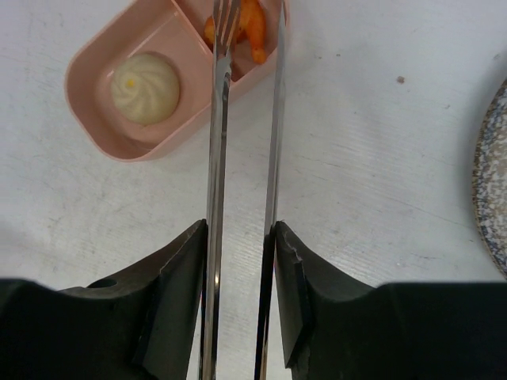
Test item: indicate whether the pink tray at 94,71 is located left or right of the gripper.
left
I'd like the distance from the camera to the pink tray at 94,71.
26.9 cm
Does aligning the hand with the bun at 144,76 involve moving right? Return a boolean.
false
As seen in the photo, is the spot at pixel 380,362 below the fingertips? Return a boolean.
true
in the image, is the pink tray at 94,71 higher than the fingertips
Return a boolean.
true
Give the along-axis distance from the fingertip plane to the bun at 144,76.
14.5 cm
